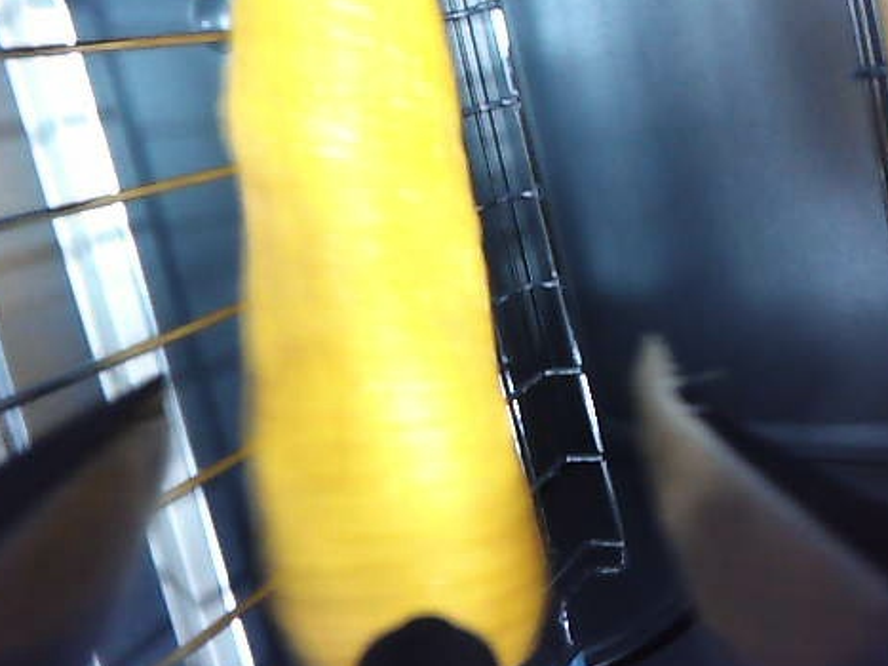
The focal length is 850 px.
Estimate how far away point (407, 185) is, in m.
0.129
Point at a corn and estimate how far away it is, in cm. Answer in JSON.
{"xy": [371, 351], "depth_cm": 12.4}
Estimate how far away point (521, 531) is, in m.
0.127
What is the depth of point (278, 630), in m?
0.242
